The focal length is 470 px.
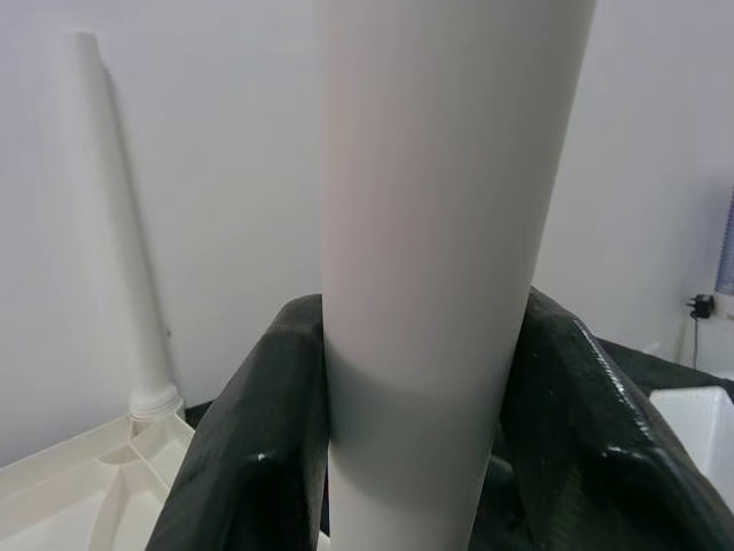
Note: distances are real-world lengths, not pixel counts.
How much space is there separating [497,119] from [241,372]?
0.158 feet

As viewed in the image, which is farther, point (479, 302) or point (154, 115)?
point (154, 115)

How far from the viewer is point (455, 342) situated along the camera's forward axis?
6.6cm

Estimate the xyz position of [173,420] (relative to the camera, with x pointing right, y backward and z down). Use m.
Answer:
(-0.217, -0.502, 0.156)

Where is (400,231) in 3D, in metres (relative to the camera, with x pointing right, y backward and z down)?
(0.004, -0.061, -0.006)

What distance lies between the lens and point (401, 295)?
0.063 meters

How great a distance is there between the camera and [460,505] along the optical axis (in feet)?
0.279

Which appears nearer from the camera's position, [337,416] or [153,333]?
[337,416]

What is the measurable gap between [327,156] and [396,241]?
1.6 cm

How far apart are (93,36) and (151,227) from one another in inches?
7.51

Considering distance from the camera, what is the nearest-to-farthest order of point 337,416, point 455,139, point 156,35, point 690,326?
point 455,139 → point 337,416 → point 156,35 → point 690,326

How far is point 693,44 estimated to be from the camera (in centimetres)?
80.4

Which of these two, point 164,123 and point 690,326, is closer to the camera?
point 164,123

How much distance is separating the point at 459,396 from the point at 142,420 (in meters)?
0.513

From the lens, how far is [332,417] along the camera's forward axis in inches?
3.12

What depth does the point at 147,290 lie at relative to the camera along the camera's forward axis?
51.9cm

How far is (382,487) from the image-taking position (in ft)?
0.261

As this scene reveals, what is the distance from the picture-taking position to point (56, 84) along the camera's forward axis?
0.417 m

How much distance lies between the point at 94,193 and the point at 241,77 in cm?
19.7

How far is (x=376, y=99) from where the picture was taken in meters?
0.058

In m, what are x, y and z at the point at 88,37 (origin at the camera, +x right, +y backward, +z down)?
(-0.259, -0.415, -0.221)

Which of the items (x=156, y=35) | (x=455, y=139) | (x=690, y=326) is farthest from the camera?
(x=690, y=326)

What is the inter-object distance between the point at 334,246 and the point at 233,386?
2.4 cm
